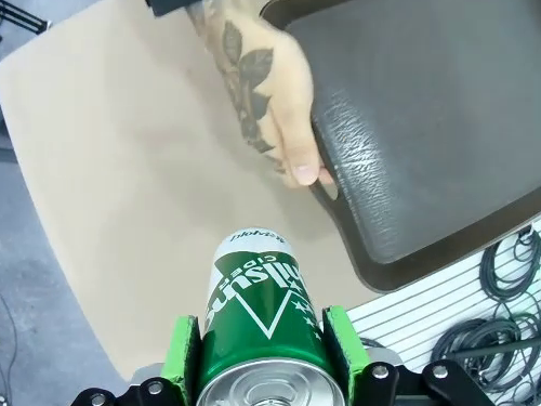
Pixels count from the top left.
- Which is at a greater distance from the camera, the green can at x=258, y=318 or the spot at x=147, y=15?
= spot at x=147, y=15
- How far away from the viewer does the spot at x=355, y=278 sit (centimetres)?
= 59.7
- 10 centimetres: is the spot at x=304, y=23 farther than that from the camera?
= yep
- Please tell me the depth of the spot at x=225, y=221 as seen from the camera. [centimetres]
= 57.3
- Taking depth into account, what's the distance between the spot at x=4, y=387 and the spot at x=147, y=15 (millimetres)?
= 2044
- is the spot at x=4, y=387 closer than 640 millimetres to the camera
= nope
